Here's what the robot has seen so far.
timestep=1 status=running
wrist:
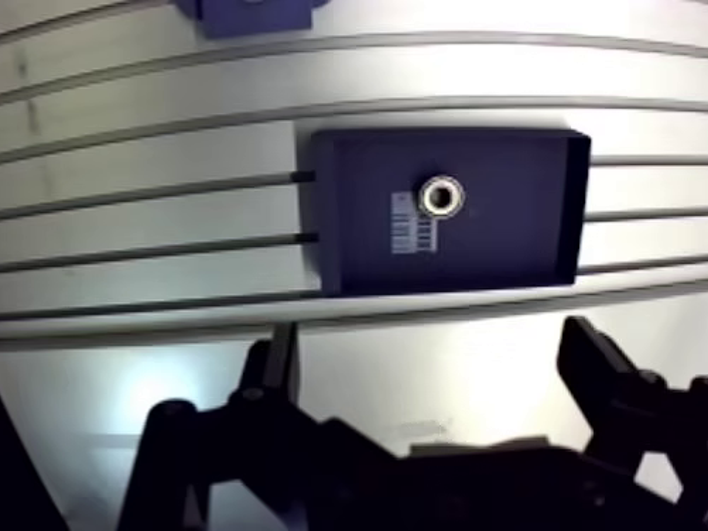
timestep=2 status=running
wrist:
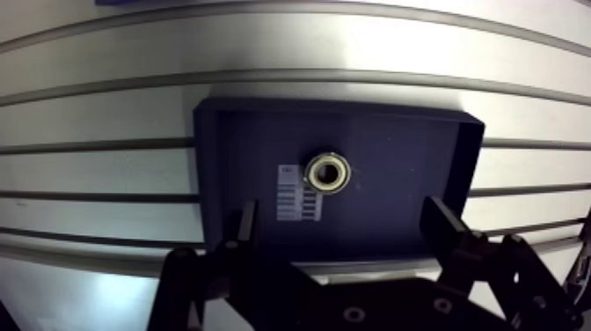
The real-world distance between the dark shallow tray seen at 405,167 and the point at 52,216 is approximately 34 centimeters.
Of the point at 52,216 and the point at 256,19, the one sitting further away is the point at 52,216.
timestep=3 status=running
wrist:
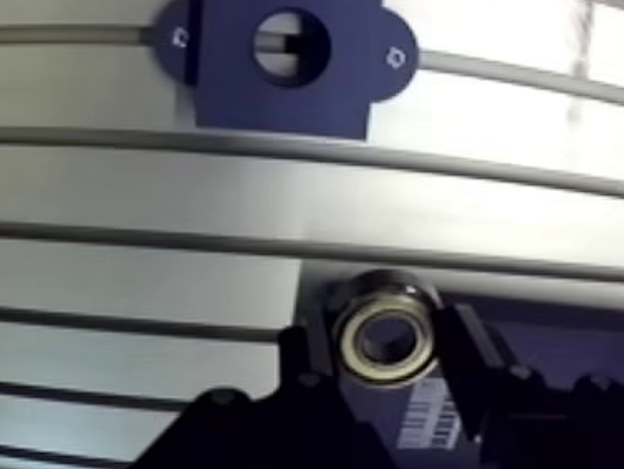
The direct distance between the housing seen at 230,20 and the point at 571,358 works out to 26 centimeters.
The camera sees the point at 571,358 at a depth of 35 centimeters.
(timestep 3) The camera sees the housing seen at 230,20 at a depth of 25 centimeters.
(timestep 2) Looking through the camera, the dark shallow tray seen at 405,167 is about 26 centimeters away.
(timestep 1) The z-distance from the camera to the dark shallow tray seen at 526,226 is 43 centimeters.
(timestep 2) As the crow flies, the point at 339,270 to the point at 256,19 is 23 centimeters.
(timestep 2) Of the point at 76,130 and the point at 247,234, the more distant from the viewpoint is the point at 76,130.
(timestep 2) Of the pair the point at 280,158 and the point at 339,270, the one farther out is the point at 339,270.
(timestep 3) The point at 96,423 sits 35 centimeters from the camera.
